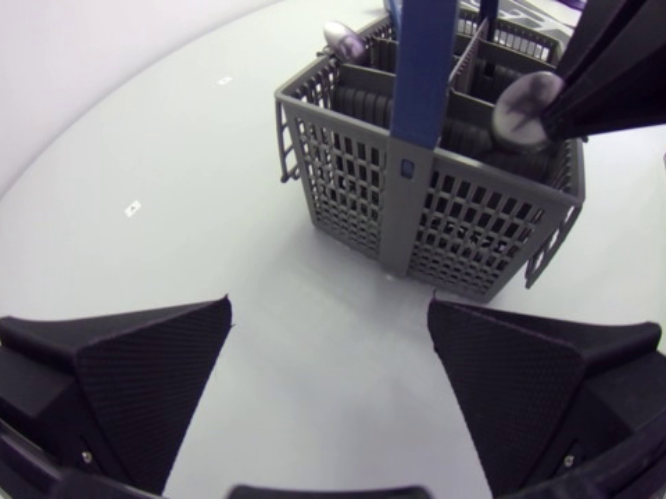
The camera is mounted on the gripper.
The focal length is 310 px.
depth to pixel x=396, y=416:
168 mm
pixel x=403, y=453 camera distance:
156 mm
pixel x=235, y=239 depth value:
243 mm
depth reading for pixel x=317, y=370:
187 mm
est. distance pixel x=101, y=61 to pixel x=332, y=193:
582 mm
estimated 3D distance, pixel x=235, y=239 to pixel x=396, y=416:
176 mm
